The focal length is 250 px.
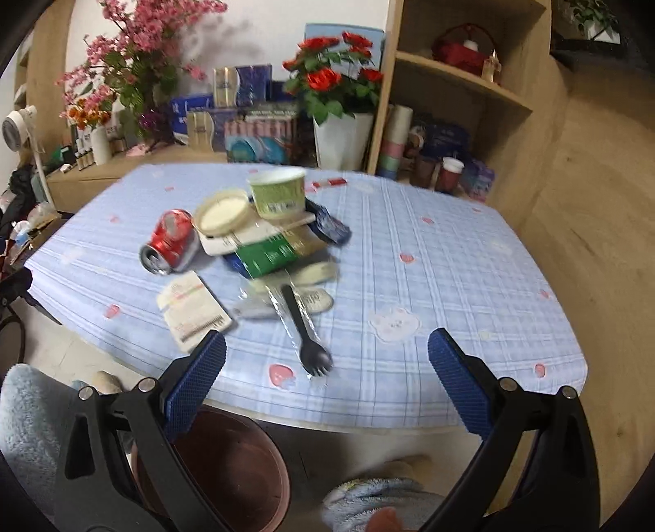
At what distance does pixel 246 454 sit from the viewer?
1.453 feet

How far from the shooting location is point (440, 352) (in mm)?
97

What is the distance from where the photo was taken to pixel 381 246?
0.424 meters

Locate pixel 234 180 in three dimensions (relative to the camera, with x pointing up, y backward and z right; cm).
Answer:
(20.2, -57.1, -23.1)

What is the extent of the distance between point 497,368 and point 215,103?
3.545ft

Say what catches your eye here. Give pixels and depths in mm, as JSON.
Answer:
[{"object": "crushed red can", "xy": [169, 242], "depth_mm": 305}]

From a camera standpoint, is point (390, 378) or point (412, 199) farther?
point (412, 199)

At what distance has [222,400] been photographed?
0.221 metres

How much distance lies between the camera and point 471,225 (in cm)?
53.8

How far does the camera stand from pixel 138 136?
832mm

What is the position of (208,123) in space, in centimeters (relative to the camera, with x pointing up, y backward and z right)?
(51.1, -75.0, -43.9)

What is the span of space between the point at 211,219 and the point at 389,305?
0.285m

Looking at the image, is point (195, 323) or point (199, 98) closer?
point (195, 323)

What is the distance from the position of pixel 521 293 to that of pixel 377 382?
13.48 inches

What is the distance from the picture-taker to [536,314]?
1.097ft

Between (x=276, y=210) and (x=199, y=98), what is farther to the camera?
(x=199, y=98)

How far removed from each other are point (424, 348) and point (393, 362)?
4.7cm

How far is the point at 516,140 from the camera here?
0.528 m
